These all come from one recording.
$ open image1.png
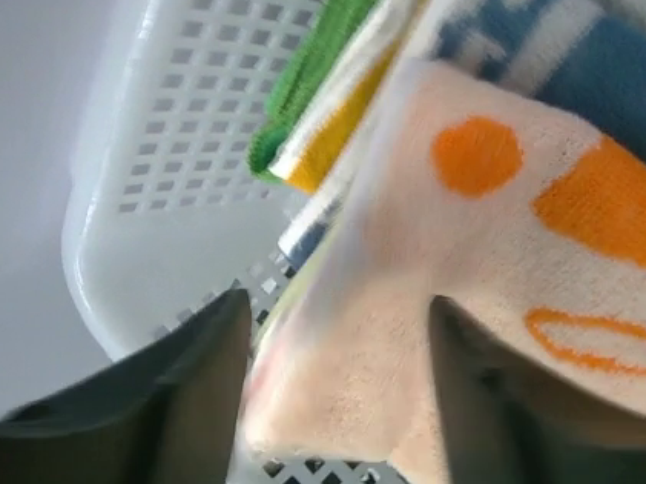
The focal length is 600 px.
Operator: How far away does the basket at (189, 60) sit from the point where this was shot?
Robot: Roughly 20.4 cm from the viewpoint.
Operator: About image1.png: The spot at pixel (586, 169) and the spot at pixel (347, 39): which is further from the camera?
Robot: Looks like the spot at pixel (347, 39).
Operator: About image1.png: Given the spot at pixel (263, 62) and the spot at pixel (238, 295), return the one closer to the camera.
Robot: That's the spot at pixel (238, 295).
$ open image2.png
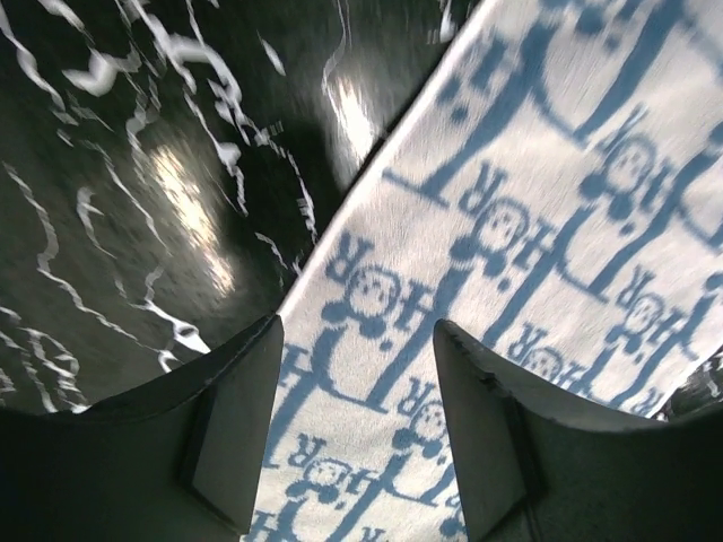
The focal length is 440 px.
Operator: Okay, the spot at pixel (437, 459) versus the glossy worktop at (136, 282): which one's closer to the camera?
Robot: the glossy worktop at (136, 282)
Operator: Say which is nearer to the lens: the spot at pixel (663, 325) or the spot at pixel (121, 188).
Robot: That's the spot at pixel (121, 188).
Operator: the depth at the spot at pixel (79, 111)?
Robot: Somewhere near 15.5 cm.
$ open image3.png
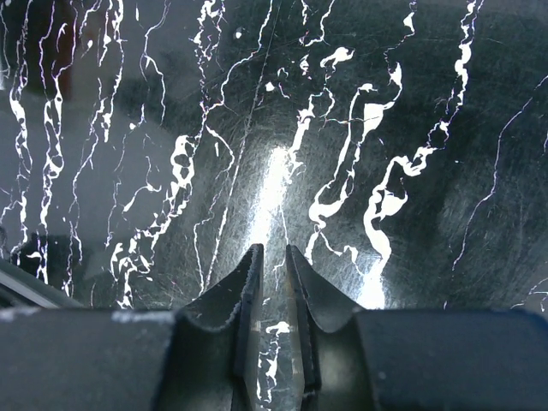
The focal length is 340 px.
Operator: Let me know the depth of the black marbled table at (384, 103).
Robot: The camera is 22.5 cm from the black marbled table at (384, 103).
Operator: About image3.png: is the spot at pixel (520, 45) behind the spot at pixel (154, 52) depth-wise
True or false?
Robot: False
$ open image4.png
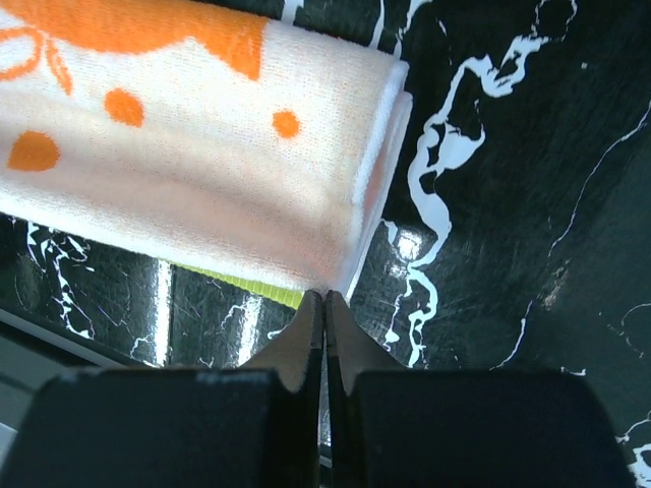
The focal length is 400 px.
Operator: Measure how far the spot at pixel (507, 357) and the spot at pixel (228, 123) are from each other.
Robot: My estimate is 16.3 cm.
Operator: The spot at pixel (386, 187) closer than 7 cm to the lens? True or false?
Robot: False
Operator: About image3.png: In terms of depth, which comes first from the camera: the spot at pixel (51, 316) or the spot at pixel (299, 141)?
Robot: The spot at pixel (51, 316) sits closer.
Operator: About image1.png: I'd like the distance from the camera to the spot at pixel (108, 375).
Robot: Around 9.3 cm.
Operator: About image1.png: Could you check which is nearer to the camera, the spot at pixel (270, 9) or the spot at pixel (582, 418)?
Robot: Closer: the spot at pixel (582, 418)
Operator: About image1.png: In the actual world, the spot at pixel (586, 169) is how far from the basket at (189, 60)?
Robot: Best guess: 13.5 cm.
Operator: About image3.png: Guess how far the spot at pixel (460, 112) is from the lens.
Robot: It's roughly 21.0 cm from the lens.
